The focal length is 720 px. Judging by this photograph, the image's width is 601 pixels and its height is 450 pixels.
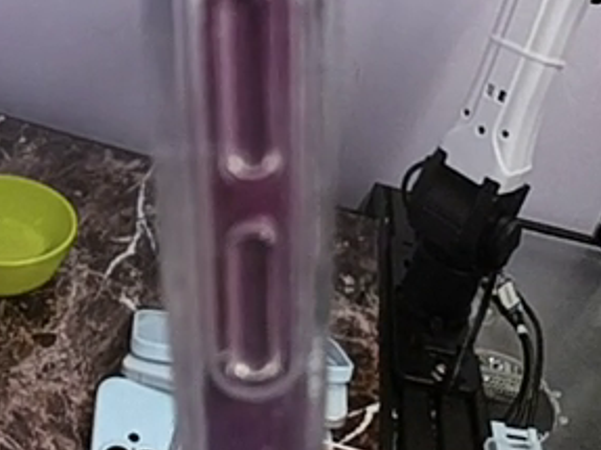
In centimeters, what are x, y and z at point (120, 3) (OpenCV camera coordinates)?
(-19.0, -23.3, 71.8)

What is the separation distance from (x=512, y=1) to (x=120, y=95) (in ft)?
1.52

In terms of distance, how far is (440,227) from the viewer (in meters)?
0.53

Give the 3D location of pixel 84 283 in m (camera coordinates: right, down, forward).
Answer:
(-0.164, 0.047, 0.536)

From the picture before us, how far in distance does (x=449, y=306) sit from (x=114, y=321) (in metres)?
0.26

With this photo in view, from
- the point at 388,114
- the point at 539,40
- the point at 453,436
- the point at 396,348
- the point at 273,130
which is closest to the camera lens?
the point at 273,130

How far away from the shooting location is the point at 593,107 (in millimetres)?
737

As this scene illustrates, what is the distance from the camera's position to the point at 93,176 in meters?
0.66

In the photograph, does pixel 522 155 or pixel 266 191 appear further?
pixel 522 155

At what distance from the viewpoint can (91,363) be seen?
470 mm

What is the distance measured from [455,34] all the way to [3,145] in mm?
470

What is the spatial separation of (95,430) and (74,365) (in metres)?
0.07

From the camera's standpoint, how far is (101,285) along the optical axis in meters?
0.54

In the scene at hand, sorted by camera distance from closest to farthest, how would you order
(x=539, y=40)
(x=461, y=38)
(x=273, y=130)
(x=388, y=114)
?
1. (x=273, y=130)
2. (x=539, y=40)
3. (x=461, y=38)
4. (x=388, y=114)

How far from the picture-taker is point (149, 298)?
1.784ft

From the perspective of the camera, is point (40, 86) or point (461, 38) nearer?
point (461, 38)

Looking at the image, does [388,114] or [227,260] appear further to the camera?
[388,114]

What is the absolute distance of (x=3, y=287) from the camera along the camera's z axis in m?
0.47

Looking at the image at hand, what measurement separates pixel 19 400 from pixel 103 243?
18.9 centimetres

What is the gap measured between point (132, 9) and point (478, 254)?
1.448 feet

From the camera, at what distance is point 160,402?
43.1 cm

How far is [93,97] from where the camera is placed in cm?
77.7

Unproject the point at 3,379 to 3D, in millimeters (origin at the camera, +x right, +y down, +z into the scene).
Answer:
(-189, 105, 433)
